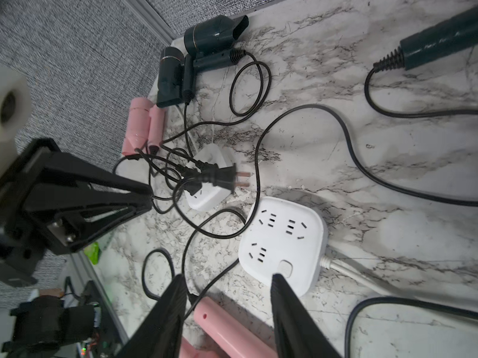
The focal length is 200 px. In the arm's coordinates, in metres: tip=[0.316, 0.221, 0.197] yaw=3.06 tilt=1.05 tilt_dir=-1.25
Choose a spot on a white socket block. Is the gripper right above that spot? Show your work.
White socket block: pixel (285, 237)
Where the gripper would land: (317, 285)
Error right in the image ≈ -0.025 m
Error up in the image ≈ 0.047 m
Image right, in the arm's axes = (cos(yaw), sin(yaw)) = (cos(3.06), sin(3.06)) = (-0.997, 0.082)
Image up, in the arm's axes = (-sin(yaw), cos(yaw)) = (-0.082, -0.997)
Move = error right · image right + error up · image up = -0.025 · (-0.997, 0.082) + 0.047 · (-0.082, -0.997) = (0.021, -0.049) m
Target = tip + move = (0.316, 0.221) + (0.021, -0.049) = (0.337, 0.172) m
Distance to move = √(0.021² + (-0.049)²) = 0.053 m
Lined up (within 0.02 m)? 0.053 ≥ 0.02, so no
